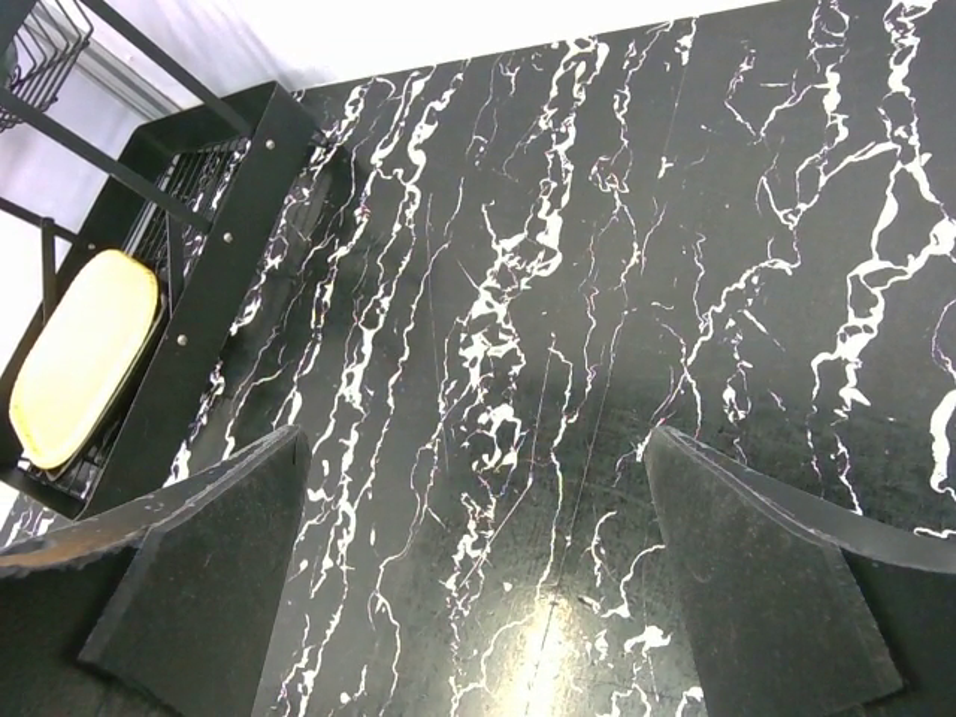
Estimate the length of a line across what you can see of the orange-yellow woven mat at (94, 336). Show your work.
Physical size ≈ 20.2 cm
Edge pixels: (24, 452), (140, 262)
Apparent size = √((140 − 24)² + (452 − 262)²) = 223 px
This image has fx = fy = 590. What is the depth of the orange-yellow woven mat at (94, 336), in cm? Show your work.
Depth = focal length × physical size ÷ apparent size = 590 × 20.2 ÷ 223 = 53.4 cm
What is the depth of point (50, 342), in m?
0.594
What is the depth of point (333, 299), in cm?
48.4
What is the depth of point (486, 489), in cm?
35.9
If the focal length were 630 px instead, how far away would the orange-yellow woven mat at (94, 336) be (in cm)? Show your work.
Depth = focal length × physical size ÷ apparent size = 630 × 20.2 ÷ 223 = 57.1 cm
